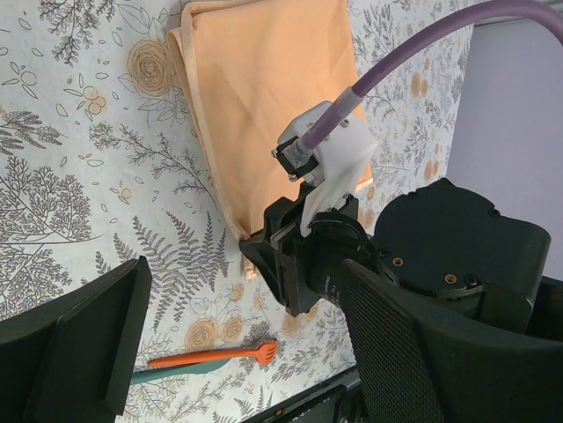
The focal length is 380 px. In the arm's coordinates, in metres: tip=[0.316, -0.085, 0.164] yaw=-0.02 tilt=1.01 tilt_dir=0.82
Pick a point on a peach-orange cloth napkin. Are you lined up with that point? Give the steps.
Peach-orange cloth napkin: pixel (262, 52)
Spot straight below the gripper: (77, 212)
Offset right in the image: about 0.171 m
Offset up in the image: about 0.127 m
Image right, in the arm's axes = (cos(yaw), sin(yaw)) = (cos(-0.02), sin(-0.02)) = (1.000, -0.020)
Image up, in the arm's axes = (-sin(yaw), cos(yaw)) = (0.020, 1.000)
Move = offset right * image right + offset up * image up = 0.171 * (1.000, -0.020) + 0.127 * (0.020, 1.000) = (0.174, 0.124) m
Goal = tip + move = (0.316, -0.085) + (0.174, 0.124) = (0.490, 0.039) m
Length of the move = sqrt(0.174^2 + 0.124^2) = 0.214 m
Lined up (within 0.02 m)? 0.214 >= 0.02, so no
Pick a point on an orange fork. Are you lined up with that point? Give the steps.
Orange fork: pixel (265, 352)
Spot straight below the gripper: (77, 212)
Offset right in the image: about 0.185 m
Offset up in the image: about -0.177 m
Image right, in the arm's axes = (cos(yaw), sin(yaw)) = (cos(-0.02), sin(-0.02)) = (1.000, -0.020)
Image up, in the arm's axes = (-sin(yaw), cos(yaw)) = (0.020, 1.000)
Move = offset right * image right + offset up * image up = 0.185 * (1.000, -0.020) + (-0.177) * (0.020, 1.000) = (0.181, -0.181) m
Goal = tip + move = (0.316, -0.085) + (0.181, -0.181) = (0.497, -0.266) m
Length of the move = sqrt(0.181^2 + (-0.181)^2) = 0.256 m
Lined up (within 0.02 m)? 0.256 >= 0.02, so no
